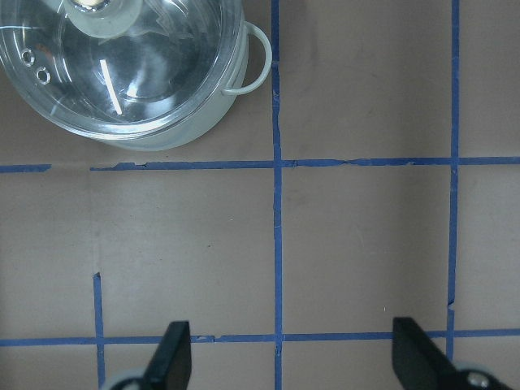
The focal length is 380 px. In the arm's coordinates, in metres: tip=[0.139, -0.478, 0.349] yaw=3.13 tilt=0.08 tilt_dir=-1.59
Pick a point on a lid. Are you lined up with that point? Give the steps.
Lid: at (112, 69)
Where the gripper would land: (272, 235)
Offset right in the image ≈ -0.176 m
Offset up in the image ≈ 0.200 m
Image right, in the arm's axes = (cos(yaw), sin(yaw)) = (cos(3.13), sin(3.13)) = (-1.000, 0.012)
Image up, in the arm's axes = (-sin(yaw), cos(yaw)) = (-0.012, -1.000)
Move = offset right × image right + offset up × image up = -0.176 × (-1.000, 0.012) + 0.200 × (-0.012, -1.000) = (0.174, -0.202) m
New position = tip + move = (0.139, -0.478) + (0.174, -0.202) = (0.313, -0.680) m
Length of the move = √(0.174² + (-0.202)²) = 0.267 m
Lined up (within 0.02 m)? 0.267 ≥ 0.02, so no
